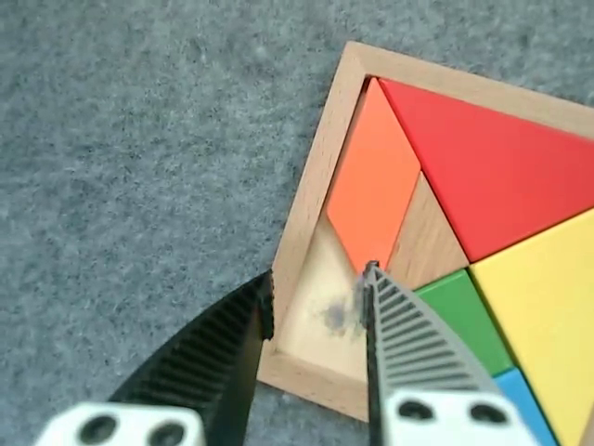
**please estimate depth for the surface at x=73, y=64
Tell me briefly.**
The surface at x=73, y=64 sits 6.4 inches from the camera.

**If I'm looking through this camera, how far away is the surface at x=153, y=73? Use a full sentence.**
The surface at x=153, y=73 lies at roughly 6.2 inches from the camera.

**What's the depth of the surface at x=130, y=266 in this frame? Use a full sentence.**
The surface at x=130, y=266 has a depth from the camera of 6.2 inches.

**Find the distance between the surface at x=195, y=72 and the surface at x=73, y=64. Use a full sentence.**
The actual distance between the surface at x=195, y=72 and the surface at x=73, y=64 is close to 1.9 inches.

